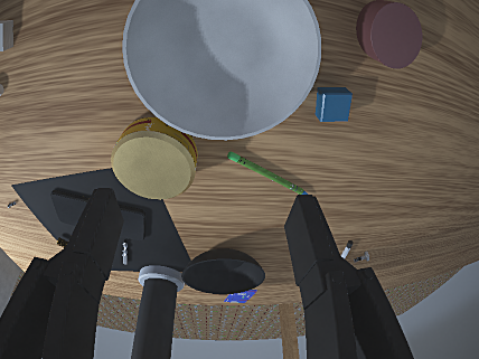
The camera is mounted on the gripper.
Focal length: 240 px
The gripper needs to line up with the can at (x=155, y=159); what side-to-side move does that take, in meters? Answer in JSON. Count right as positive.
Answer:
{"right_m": -0.048}
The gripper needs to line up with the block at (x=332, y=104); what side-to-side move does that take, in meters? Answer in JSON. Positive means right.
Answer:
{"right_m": 0.112}
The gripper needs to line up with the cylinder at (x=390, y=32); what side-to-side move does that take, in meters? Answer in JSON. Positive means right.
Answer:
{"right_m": 0.148}
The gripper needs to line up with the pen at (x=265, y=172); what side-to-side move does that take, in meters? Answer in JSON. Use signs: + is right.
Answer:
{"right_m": 0.063}
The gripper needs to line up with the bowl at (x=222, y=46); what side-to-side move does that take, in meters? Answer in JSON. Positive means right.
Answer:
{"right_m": 0.011}
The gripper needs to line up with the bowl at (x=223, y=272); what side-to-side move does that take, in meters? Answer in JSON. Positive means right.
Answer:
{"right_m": 0.026}
